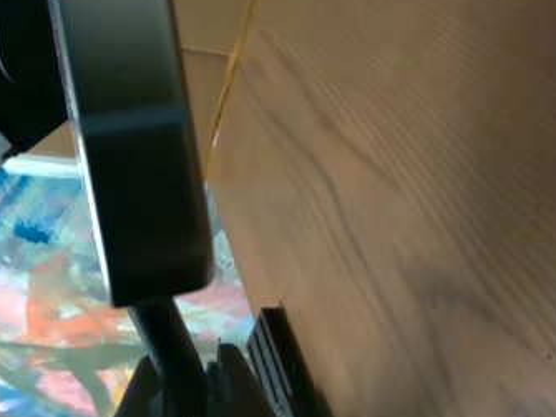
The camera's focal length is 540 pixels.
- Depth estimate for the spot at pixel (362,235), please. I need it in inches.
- 18 in
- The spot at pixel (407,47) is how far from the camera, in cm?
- 41 cm
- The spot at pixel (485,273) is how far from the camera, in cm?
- 33 cm
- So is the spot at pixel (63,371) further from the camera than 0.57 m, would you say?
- yep
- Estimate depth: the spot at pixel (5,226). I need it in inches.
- 33 in
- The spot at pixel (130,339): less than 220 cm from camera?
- yep
